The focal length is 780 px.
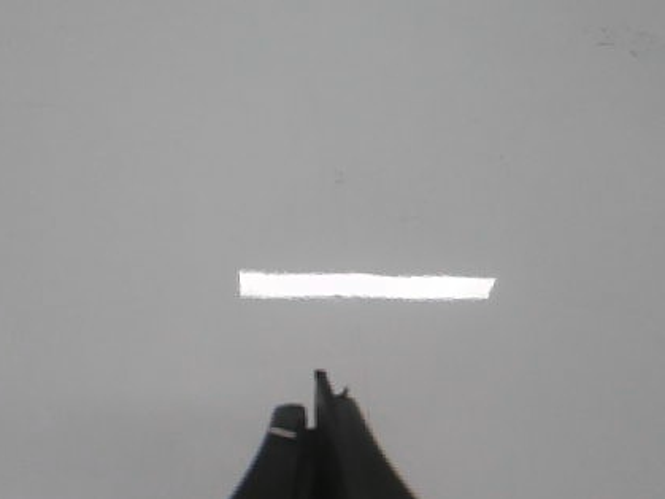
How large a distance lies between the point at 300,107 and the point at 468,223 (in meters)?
0.098

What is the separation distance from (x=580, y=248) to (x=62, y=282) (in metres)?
0.244

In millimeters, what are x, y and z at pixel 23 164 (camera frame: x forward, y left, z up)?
(369, 148, 41)

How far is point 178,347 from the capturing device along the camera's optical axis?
0.362m

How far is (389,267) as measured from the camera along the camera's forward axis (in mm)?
370

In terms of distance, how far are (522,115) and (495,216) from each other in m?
0.051

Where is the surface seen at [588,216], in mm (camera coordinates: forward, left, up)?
(375, -121, 15)

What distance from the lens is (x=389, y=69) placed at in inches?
14.98

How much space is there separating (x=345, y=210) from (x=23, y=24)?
18.1cm

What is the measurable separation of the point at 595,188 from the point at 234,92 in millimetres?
179

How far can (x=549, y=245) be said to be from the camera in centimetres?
37.3

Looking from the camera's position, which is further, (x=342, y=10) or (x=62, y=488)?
(x=342, y=10)

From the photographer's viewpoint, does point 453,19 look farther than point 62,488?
Yes

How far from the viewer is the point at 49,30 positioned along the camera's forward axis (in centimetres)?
37.7

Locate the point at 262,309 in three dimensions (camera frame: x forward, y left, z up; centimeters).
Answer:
(36.5, 3.3, -2.8)

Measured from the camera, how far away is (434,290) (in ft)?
1.211

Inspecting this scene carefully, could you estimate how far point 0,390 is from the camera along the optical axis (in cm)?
35.7

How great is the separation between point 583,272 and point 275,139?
15.8 centimetres

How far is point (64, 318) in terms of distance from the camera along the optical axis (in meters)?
0.361

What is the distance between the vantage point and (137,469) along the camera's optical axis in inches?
13.97
